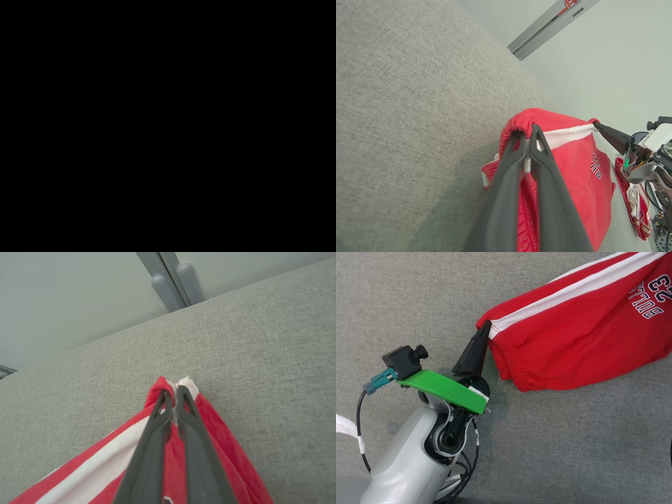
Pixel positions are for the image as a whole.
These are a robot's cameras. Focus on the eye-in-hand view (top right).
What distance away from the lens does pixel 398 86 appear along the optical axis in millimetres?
126

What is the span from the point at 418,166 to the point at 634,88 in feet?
2.794

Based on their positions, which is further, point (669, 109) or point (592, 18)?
point (669, 109)

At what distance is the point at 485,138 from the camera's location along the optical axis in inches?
6.33

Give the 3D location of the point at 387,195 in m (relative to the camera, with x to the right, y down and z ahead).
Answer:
(-0.063, 0.038, 0.099)

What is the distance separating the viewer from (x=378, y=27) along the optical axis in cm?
13.4

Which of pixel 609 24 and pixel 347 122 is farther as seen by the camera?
pixel 609 24

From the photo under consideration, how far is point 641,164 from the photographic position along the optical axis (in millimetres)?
256

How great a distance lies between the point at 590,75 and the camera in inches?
25.39

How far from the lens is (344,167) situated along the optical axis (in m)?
0.091

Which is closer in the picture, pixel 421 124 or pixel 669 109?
pixel 421 124

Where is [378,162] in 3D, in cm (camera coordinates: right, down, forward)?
(-7.0, 2.0, 10.1)

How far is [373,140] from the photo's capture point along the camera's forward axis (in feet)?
0.340

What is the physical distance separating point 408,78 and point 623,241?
41.4cm

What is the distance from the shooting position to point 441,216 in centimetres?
11.2

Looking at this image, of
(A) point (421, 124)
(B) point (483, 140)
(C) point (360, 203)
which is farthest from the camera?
(B) point (483, 140)

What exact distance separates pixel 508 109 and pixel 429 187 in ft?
0.389

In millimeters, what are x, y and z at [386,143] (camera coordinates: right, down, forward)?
(-69, 11, 108)

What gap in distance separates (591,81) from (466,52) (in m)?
0.633

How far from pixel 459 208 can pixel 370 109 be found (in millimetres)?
84

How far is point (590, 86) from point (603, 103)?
135mm

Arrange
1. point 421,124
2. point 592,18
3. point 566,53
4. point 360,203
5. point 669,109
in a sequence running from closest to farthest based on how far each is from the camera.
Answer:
point 360,203
point 421,124
point 592,18
point 566,53
point 669,109

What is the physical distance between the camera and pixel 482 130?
16.2cm
